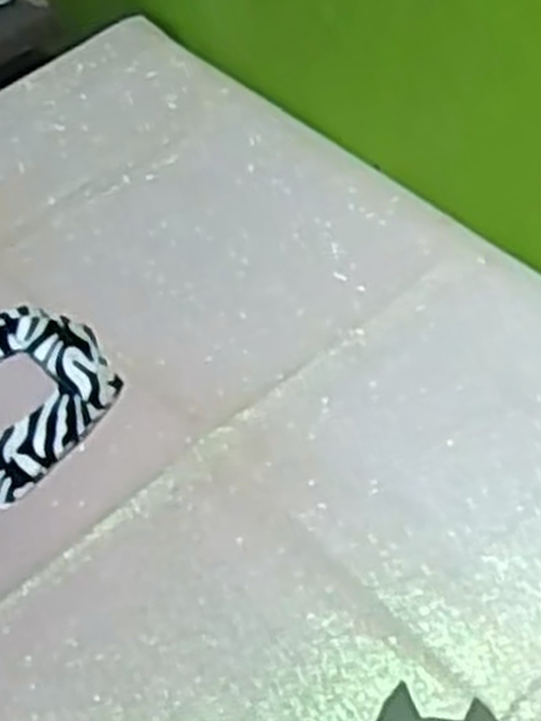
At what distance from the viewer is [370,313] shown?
2.670 ft

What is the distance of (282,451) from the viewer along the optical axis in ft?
2.389

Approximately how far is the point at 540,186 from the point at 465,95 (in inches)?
3.48

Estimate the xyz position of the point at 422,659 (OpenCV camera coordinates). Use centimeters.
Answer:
(8.7, 17.2, 62.7)

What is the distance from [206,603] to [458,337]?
0.277m

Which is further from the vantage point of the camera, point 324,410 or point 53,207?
point 53,207

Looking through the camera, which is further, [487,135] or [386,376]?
[487,135]

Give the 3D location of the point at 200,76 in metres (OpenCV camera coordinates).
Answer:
(-0.064, -0.253, 0.995)

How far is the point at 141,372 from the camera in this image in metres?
0.780

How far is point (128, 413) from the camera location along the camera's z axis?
0.751m

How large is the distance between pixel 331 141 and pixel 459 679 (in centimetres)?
48.1

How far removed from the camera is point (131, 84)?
38.73 inches

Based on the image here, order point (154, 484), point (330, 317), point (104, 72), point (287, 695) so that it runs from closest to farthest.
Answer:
point (287, 695) → point (154, 484) → point (330, 317) → point (104, 72)

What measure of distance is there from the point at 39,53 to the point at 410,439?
55.4 centimetres

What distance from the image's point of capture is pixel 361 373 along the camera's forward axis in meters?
0.777

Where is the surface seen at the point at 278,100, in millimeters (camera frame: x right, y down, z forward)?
(6, -234, 1011)

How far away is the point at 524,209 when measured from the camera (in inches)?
33.91

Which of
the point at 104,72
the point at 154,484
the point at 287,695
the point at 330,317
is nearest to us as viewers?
the point at 287,695

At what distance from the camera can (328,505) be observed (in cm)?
69.8

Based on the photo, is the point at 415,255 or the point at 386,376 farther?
the point at 415,255

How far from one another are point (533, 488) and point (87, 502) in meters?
0.287

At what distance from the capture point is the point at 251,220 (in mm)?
881

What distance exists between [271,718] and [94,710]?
0.102 metres
